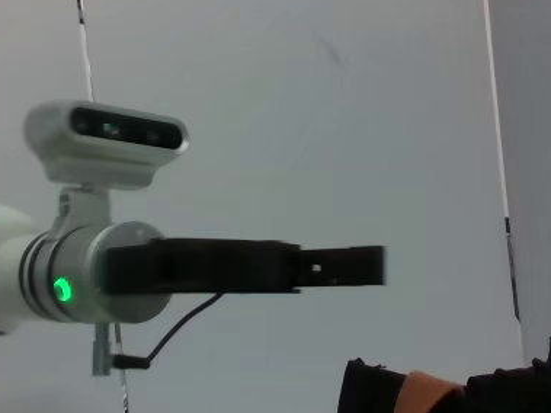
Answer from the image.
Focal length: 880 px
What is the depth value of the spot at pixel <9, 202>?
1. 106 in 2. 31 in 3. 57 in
2

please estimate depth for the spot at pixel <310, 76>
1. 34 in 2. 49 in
1

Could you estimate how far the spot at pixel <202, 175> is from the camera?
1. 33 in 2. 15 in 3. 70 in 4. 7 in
1

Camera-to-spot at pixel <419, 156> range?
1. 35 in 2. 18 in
1

